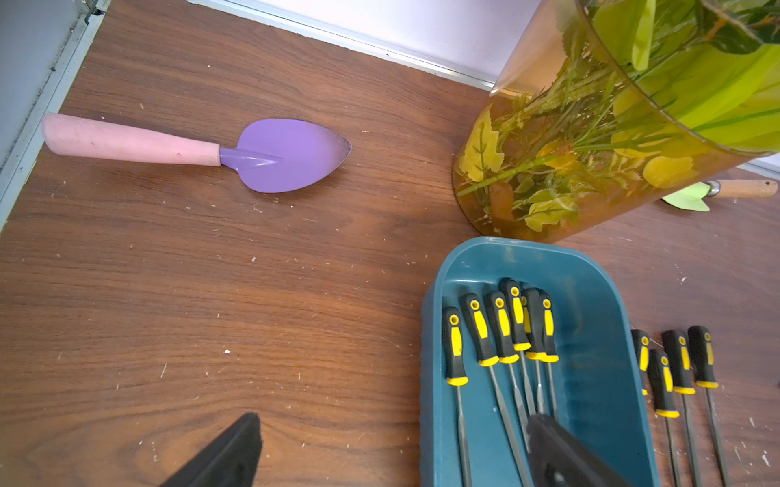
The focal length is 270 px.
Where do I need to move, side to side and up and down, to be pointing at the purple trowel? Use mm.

left by 97, up by 58

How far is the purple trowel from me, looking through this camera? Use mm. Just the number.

260

